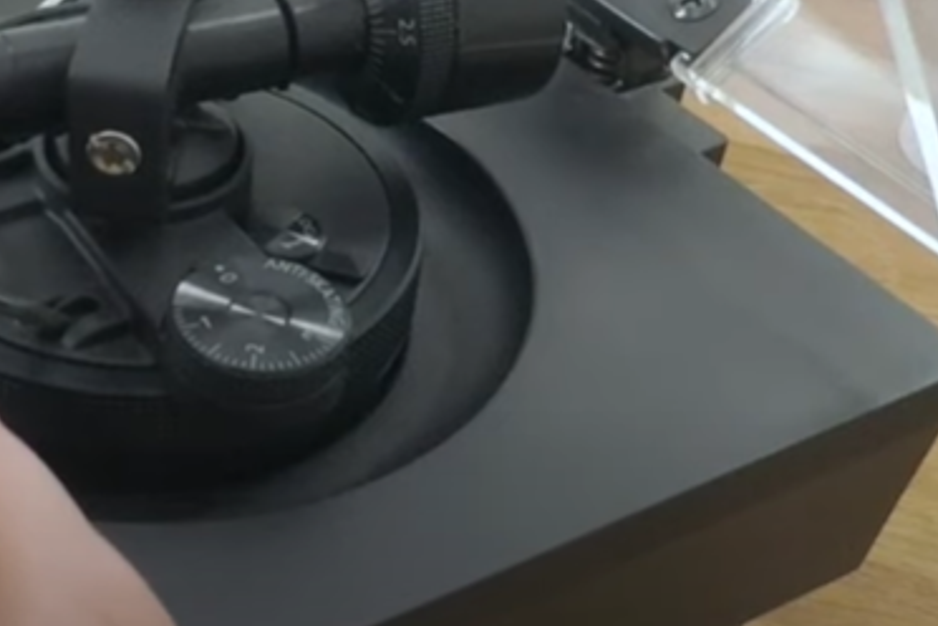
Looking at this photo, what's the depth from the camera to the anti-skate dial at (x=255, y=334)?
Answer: 40.4 centimetres
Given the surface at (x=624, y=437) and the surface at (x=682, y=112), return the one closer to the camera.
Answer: The surface at (x=624, y=437)
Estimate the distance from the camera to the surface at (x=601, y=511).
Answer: 42.0 centimetres
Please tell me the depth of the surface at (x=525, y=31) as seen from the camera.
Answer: 46.7 centimetres
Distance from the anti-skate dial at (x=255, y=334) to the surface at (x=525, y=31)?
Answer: 9.8 centimetres
